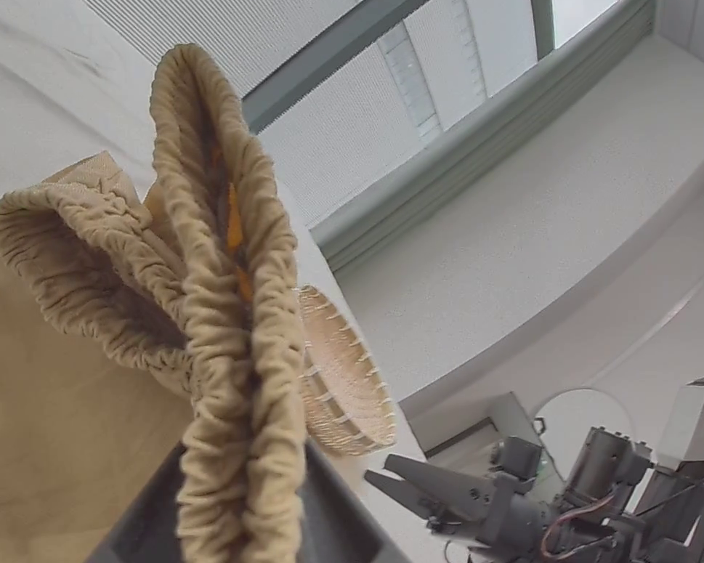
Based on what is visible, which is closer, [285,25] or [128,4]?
[128,4]

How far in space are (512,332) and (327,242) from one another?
101.9 centimetres

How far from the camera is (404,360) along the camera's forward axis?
1985 mm

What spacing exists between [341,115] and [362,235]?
662 millimetres

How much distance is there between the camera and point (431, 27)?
135.6 centimetres

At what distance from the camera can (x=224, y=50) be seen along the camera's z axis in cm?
109.9

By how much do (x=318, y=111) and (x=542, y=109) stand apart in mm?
1317

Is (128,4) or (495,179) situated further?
(495,179)

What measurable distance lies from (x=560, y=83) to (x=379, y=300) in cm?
152.8

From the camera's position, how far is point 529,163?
6.623 feet

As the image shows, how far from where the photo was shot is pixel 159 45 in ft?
3.100

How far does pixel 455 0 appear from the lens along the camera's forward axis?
1.310 metres

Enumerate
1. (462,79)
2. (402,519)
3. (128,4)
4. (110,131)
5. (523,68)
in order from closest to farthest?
(110,131), (402,519), (128,4), (462,79), (523,68)

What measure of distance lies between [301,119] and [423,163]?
665 millimetres

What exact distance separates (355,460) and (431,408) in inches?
76.06

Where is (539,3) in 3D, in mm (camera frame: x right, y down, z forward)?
(1022, -1288, 1551)

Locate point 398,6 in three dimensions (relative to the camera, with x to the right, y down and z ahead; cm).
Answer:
(22.6, -96.8, 117.9)

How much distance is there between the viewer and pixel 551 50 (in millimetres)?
1842

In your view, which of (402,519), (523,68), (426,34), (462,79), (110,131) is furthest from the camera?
(523,68)

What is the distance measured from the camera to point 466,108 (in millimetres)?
1824

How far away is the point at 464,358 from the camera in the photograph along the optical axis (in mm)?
1923

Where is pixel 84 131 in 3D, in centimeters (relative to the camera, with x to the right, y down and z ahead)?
(-32.1, -18.4, 35.8)

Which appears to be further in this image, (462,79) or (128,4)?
(462,79)
